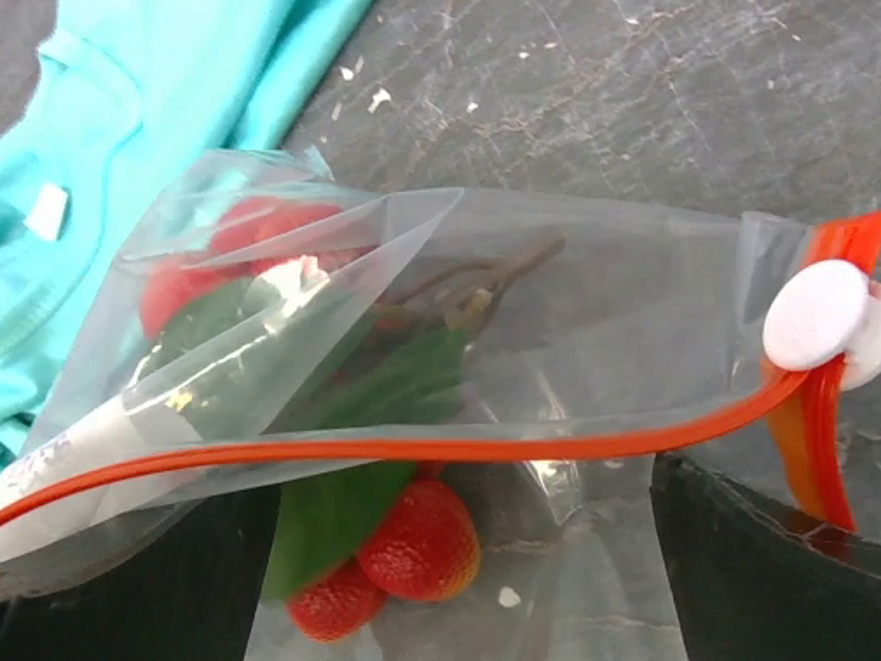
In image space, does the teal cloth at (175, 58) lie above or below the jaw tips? Above.
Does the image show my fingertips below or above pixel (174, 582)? Above.
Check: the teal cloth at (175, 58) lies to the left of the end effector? Yes.
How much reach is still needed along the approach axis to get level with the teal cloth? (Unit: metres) 0.230 m.
